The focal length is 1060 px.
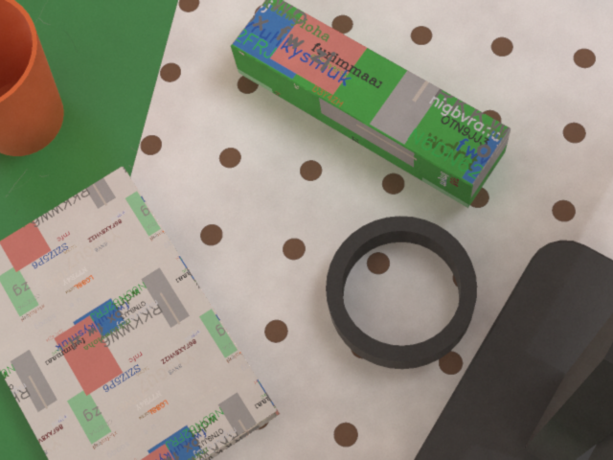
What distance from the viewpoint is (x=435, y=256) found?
2.329ft

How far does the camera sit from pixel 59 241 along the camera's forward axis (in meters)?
0.72

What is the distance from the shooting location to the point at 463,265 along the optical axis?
68.1 cm

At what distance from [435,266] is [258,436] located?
0.16m

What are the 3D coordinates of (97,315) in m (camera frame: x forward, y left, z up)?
(0.699, 0.137, -0.056)

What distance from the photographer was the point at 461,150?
68.8cm

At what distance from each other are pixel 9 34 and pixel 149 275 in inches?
7.53

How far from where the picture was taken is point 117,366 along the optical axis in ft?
2.25

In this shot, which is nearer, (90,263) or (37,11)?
(90,263)

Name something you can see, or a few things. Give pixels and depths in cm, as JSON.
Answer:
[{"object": "book", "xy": [110, 334], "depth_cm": 69.4}, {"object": "box", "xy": [371, 100], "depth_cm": 70.5}]

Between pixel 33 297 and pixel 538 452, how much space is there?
34.0 cm

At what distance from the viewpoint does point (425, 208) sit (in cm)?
72.1

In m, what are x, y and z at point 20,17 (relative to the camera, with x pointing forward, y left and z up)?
(0.691, 0.186, 0.138)

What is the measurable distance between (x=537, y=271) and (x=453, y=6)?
20.9cm

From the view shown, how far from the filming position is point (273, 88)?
2.457 feet

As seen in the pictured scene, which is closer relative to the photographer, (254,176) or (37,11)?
(254,176)

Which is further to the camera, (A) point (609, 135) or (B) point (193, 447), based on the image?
(A) point (609, 135)

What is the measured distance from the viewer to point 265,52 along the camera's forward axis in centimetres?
72.3
